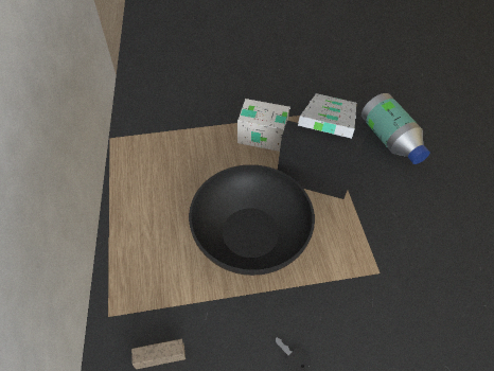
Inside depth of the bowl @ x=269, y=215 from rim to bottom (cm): 5.0 centimetres
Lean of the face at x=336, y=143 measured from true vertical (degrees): 89°
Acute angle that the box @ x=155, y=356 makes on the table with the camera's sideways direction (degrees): 12°
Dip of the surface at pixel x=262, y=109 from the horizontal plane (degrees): 0°
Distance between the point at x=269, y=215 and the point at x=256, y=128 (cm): 14.6 centimetres
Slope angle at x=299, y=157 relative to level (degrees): 90°
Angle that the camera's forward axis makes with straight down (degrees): 36°
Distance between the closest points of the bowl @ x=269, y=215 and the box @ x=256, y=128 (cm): 7.9 centimetres
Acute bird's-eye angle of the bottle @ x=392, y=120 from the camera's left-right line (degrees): 66°
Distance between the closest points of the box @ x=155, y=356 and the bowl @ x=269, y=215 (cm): 9.8 centimetres
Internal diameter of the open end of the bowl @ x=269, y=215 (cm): 16.4 centimetres
